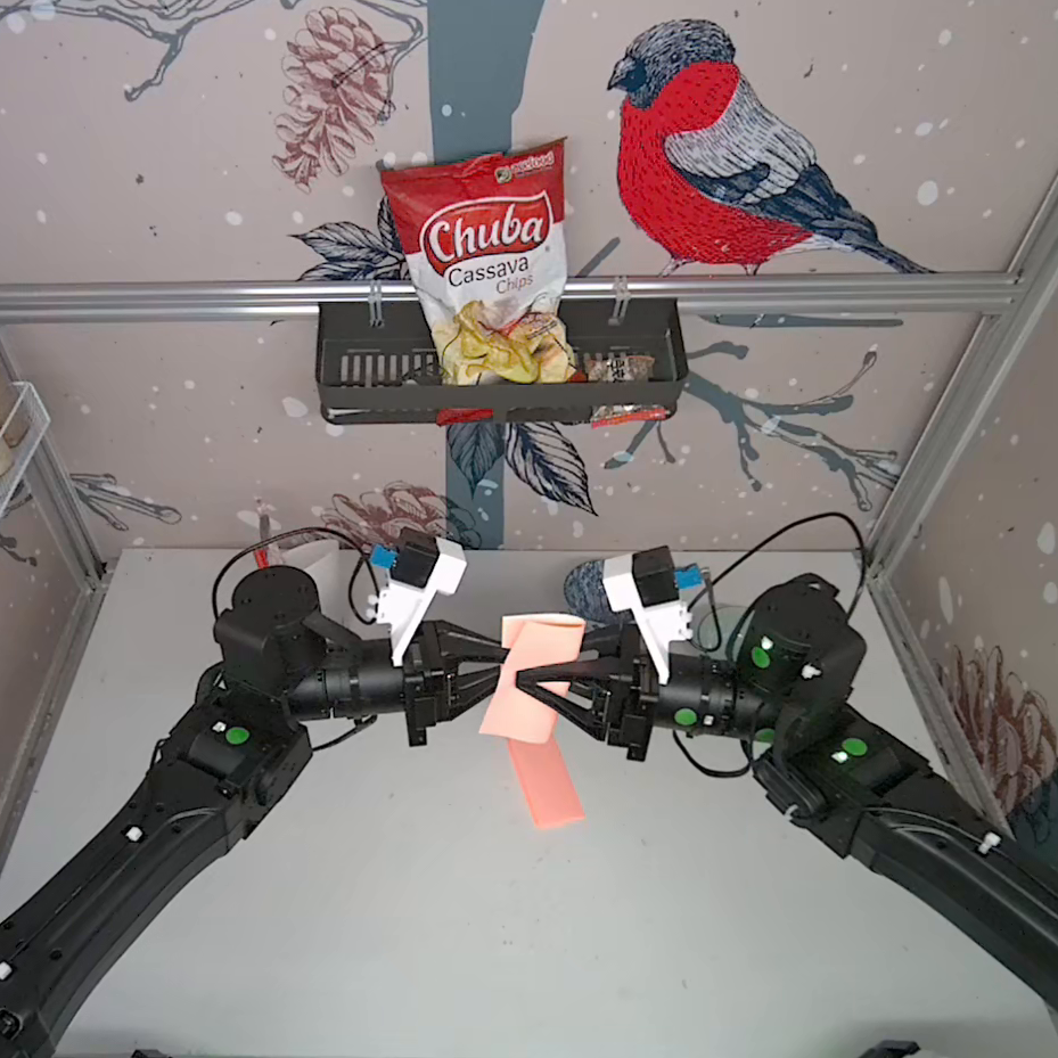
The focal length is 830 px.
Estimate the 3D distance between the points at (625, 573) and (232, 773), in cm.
29.3
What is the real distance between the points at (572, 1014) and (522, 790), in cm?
25.2
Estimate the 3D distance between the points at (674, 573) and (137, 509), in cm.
90.0
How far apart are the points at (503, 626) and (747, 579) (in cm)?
71.9
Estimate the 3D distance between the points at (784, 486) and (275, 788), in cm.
94.4
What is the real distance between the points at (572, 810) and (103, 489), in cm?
78.9
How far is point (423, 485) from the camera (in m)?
1.204
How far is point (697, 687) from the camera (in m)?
0.595
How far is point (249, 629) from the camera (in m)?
0.532
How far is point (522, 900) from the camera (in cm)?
90.3
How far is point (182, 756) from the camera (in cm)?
54.8
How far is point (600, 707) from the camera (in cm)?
61.5
